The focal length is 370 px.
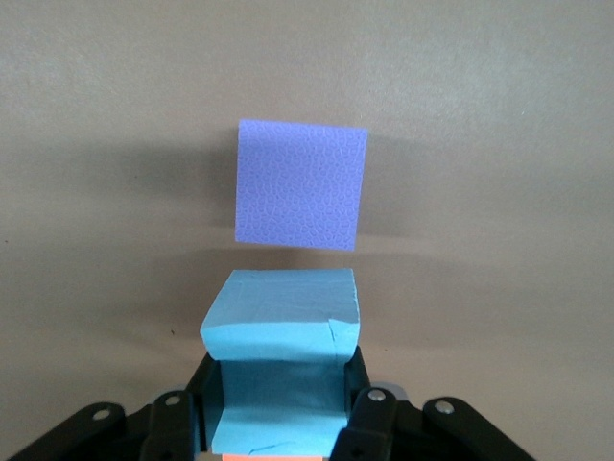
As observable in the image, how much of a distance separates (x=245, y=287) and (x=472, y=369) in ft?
0.640

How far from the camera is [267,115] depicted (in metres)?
0.224

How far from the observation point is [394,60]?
8.45 inches

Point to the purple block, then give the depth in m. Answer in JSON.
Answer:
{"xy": [300, 183], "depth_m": 0.172}

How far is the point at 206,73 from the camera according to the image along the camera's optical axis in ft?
0.717

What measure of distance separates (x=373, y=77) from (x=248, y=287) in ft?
0.467

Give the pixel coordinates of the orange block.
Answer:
[273,460]

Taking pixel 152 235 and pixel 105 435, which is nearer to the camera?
pixel 105 435

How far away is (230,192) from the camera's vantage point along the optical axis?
236mm

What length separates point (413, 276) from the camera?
0.821 ft

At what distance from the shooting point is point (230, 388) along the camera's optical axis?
14.0 cm

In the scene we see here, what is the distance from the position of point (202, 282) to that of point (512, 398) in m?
0.243

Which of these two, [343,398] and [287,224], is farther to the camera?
[287,224]

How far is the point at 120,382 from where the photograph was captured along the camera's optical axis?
0.910ft

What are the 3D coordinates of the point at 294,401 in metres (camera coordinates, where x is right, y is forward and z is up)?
(-0.006, 0.140, -0.064)

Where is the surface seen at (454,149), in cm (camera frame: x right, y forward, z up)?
(8.9, 22.8, 5.1)

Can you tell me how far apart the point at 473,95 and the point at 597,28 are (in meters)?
0.074

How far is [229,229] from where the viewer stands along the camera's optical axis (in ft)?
0.797

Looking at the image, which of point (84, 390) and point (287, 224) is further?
point (84, 390)
